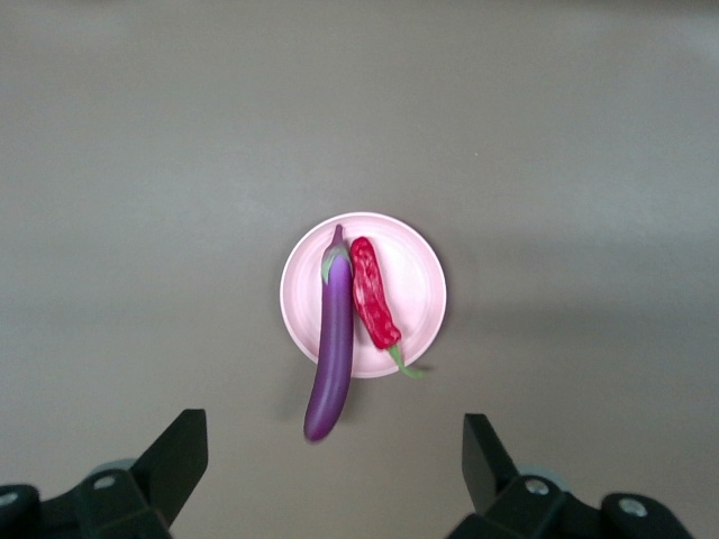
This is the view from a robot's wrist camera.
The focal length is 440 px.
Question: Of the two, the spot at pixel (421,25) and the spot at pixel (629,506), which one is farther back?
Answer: The spot at pixel (421,25)

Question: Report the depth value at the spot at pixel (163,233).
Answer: 0.56 m

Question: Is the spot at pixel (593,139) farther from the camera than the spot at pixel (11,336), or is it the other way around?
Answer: The spot at pixel (11,336)

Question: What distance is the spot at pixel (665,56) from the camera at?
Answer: 0.49 m

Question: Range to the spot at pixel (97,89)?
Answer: 0.54 m

